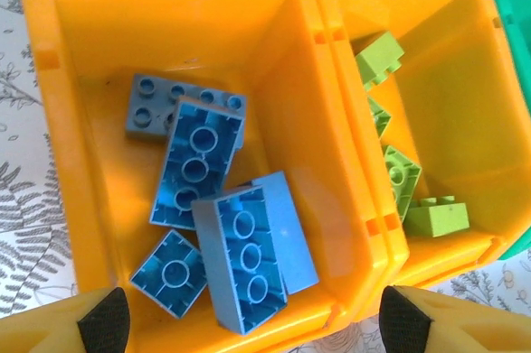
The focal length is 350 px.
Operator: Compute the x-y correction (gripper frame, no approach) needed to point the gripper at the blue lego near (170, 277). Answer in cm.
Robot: Left 4.0 centimeters, down 5.1 centimeters.
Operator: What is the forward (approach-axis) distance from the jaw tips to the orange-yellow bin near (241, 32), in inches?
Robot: About 5.2 inches.
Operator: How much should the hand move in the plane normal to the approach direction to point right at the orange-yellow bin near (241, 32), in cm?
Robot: Left 0.6 centimeters, up 5.9 centimeters.
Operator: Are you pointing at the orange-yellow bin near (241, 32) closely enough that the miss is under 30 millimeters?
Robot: No.
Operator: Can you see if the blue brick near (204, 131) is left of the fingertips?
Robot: Yes.
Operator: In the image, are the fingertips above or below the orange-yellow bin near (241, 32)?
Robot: Below.
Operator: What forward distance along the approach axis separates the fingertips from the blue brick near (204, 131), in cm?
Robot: About 9.4 centimeters.
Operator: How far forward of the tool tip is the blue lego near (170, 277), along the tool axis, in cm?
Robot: About 6.6 centimeters.
